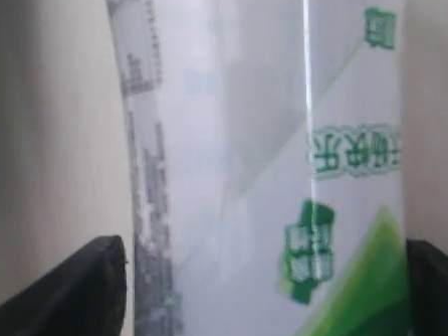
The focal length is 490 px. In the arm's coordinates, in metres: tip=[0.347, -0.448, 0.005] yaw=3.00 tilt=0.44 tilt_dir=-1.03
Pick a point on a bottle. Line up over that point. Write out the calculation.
Bottle: pixel (263, 176)
Where the gripper would land: (268, 274)
Error right in the picture ~ 0.010 m
Error up in the picture ~ 0.027 m
Picture right, in the arm's axes = (cos(yaw), sin(yaw)) = (cos(3.00), sin(3.00)) = (-0.990, 0.141)
Picture up, in the arm's axes = (-sin(yaw), cos(yaw)) = (-0.141, -0.990)
Move = error right * picture right + error up * picture up = 0.010 * (-0.990, 0.141) + 0.027 * (-0.141, -0.990) = (-0.014, -0.025) m
Goal = tip + move = (0.347, -0.448) + (-0.014, -0.025) = (0.333, -0.473) m
Length of the move = sqrt((-0.014)**2 + (-0.025)**2) = 0.029 m
Lined up before the move (within 0.02 m)? 0.029 >= 0.02, so no
